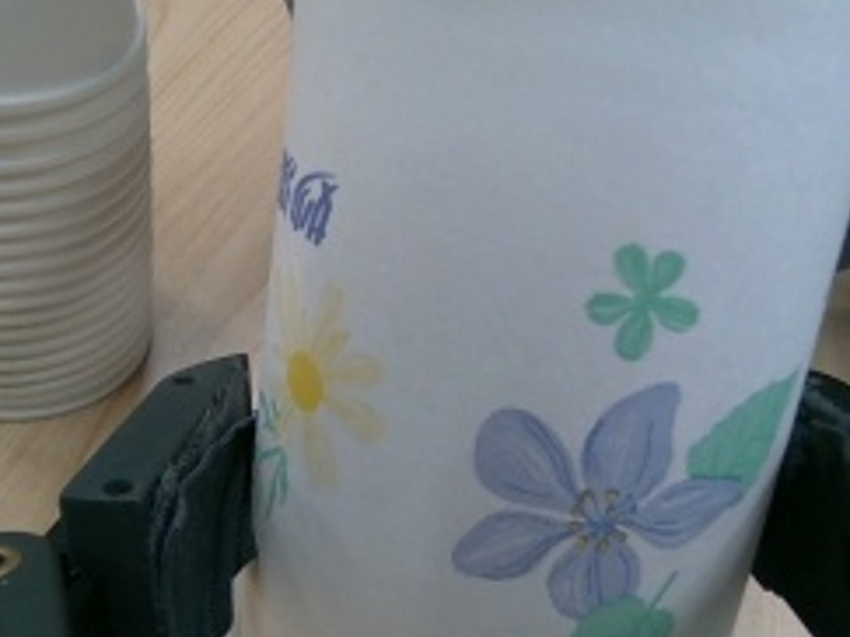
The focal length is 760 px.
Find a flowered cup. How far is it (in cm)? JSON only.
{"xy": [571, 162], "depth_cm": 5.9}
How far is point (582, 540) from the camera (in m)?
0.072
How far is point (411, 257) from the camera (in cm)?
6.5
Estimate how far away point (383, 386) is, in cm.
7.0
